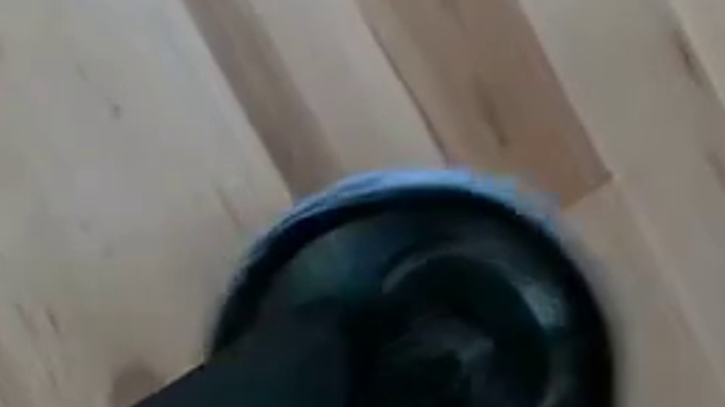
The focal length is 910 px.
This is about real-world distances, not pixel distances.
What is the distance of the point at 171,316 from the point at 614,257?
134mm

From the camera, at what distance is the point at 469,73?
276 millimetres

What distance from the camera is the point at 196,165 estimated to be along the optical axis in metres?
0.276

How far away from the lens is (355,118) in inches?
10.88

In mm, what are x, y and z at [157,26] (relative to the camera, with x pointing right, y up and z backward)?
(-57, 51, -276)

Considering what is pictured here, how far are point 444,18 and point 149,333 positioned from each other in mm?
127

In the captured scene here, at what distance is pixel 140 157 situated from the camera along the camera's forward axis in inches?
10.89

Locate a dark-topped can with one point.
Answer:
[433, 388]

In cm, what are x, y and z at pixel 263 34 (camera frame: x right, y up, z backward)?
(-2.8, 5.0, -27.6)

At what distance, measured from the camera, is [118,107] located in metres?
0.276

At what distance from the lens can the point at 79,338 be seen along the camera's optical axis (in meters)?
0.278

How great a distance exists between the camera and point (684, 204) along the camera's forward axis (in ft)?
0.909

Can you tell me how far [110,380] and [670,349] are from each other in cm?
16.8

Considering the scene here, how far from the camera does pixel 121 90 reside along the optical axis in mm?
276
